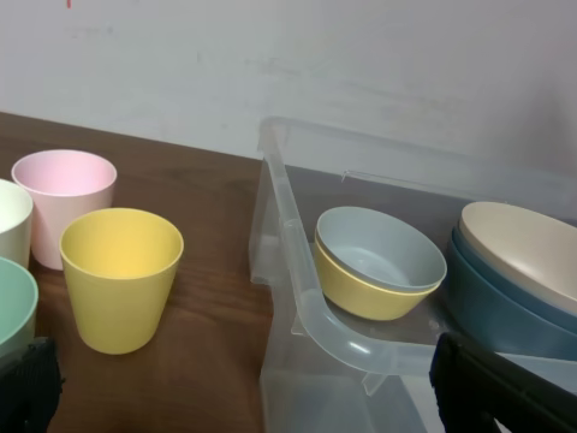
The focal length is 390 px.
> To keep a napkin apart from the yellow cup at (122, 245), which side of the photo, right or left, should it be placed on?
right
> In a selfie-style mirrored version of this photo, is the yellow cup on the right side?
yes
